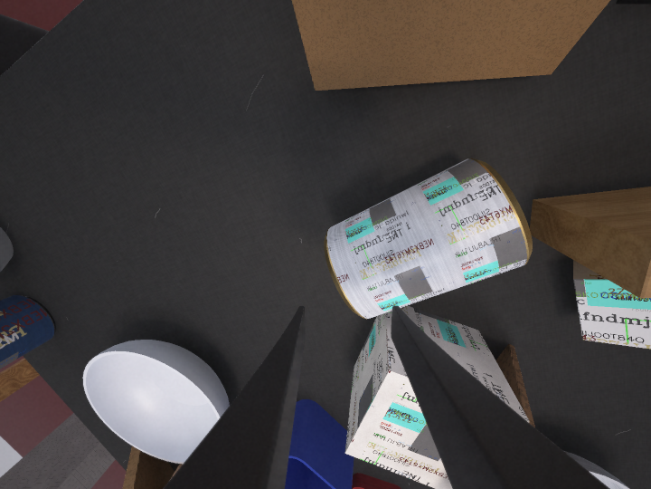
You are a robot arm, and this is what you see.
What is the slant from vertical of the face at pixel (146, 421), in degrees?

34 deg

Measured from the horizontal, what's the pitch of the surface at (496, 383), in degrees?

90 deg

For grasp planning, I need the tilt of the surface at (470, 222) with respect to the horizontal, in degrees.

22 deg

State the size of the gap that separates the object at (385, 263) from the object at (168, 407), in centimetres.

19.4 centimeters

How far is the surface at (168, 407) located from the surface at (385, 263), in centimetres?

38.7 centimeters

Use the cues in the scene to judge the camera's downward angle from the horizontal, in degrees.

66 deg

